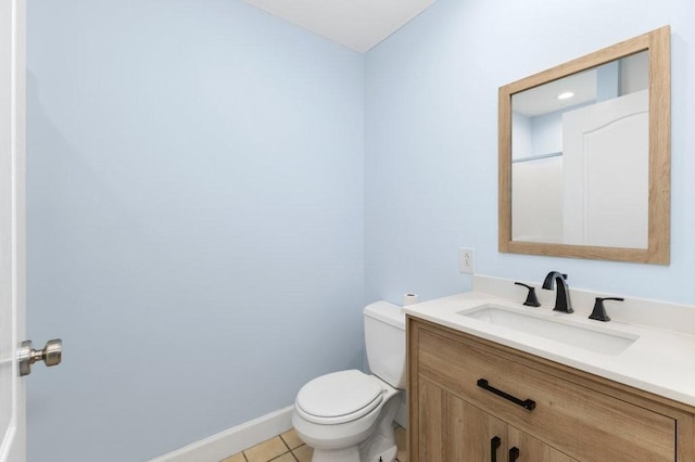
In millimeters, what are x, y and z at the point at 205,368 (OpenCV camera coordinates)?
(-720, 698, 1579)

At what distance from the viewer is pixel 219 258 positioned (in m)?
1.61

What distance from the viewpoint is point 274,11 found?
174cm

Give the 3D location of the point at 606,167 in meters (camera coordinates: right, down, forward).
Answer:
(0.93, -0.23, 1.12)

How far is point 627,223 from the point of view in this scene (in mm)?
1063

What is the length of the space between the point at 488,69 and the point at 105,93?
5.52 feet

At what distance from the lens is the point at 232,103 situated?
1641 mm

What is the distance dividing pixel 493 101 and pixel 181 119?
1.47 metres

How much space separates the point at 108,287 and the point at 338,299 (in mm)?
1218

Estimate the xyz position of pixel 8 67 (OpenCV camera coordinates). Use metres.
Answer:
(-0.57, -0.27, 0.52)

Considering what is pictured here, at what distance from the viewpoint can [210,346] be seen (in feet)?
5.22

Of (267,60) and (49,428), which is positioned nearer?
(49,428)

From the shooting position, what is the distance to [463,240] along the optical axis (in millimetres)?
1548

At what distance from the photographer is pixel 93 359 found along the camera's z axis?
1309 mm

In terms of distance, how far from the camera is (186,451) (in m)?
1.51

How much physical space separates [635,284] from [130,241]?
197 cm

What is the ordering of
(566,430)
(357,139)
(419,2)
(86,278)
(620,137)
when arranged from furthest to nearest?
(357,139)
(419,2)
(86,278)
(620,137)
(566,430)

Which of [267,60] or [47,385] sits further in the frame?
[267,60]

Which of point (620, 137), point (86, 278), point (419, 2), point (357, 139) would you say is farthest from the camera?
point (357, 139)

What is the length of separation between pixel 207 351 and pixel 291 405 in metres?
0.63

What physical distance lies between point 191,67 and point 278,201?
0.77 meters

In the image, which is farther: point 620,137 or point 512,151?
point 512,151

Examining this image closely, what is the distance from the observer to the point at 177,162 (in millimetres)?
1489
